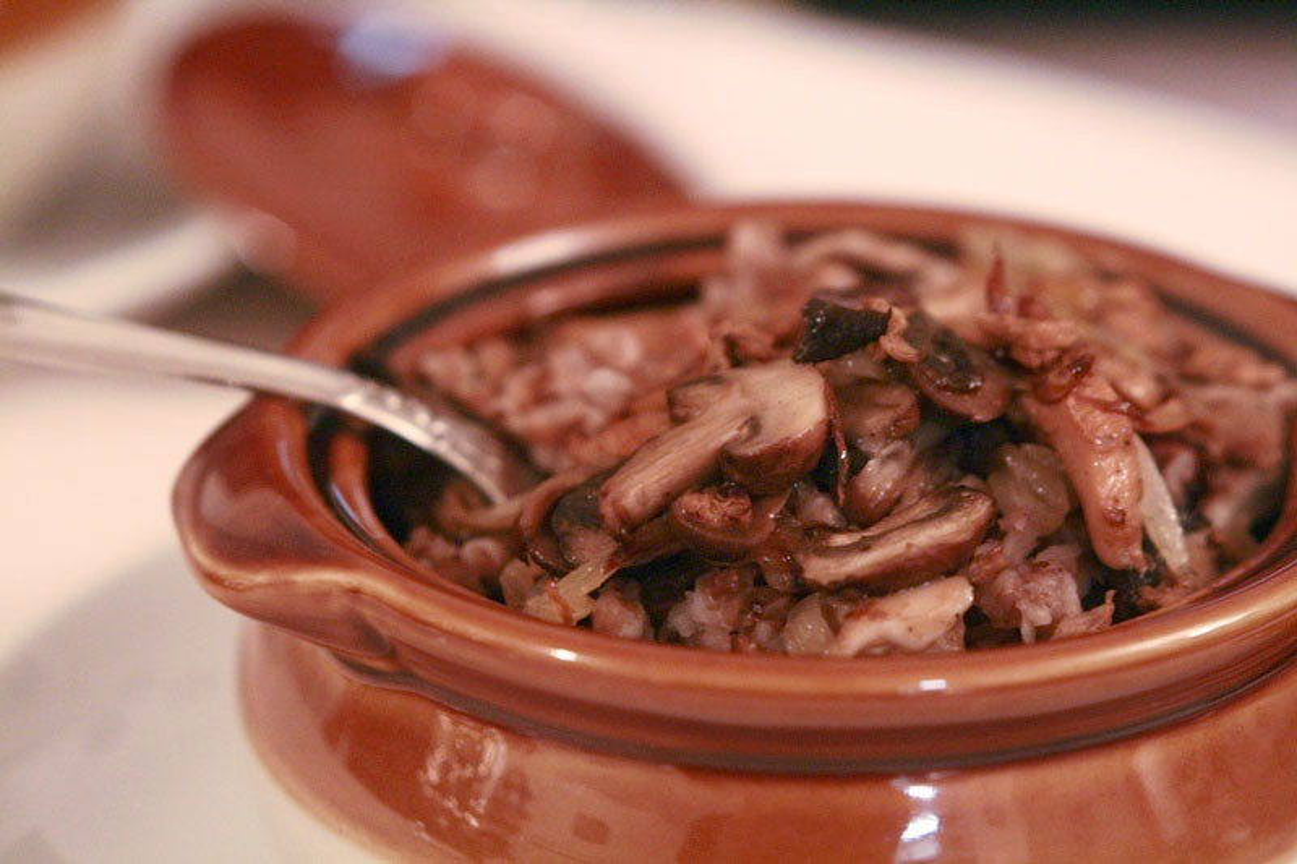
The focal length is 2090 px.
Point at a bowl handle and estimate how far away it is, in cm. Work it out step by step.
Pixel: (282, 535)
Edges: (205, 441), (376, 658)
Size in pixels = sqrt((376 - 205)^2 + (658 - 441)^2) = 276 px
True size: about 2.9 cm
Distance from the camera = focal length * true size / size in pixels = 2090 * 2.9 / 276 = 22.0 cm
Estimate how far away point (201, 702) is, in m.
0.265
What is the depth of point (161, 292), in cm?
38.7
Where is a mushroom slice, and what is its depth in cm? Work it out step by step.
Pixel: (725, 438)
Edges: (600, 503), (827, 386)
Size in pixels = sqrt((827 - 600)^2 + (503 - 386)^2) = 255 px
True size: about 2.6 cm
Distance from the camera = focal length * true size / size in pixels = 2090 * 2.6 / 255 = 21.3 cm
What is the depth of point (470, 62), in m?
0.474
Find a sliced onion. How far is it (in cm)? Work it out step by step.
Pixel: (1161, 514)
Edges: (1137, 435), (1181, 577)
Size in pixels = sqrt((1181 - 1137)^2 + (577 - 435)^2) = 149 px
True size: about 1.6 cm
Distance from the camera = focal length * true size / size in pixels = 2090 * 1.6 / 149 = 22.4 cm
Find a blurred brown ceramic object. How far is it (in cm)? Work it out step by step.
Pixel: (386, 148)
Edges: (162, 119), (678, 187)
Size in pixels = sqrt((678 - 162)^2 + (187 - 119)^2) = 520 px
True size: about 11.3 cm
Distance from the camera = focal length * true size / size in pixels = 2090 * 11.3 / 520 = 45.4 cm
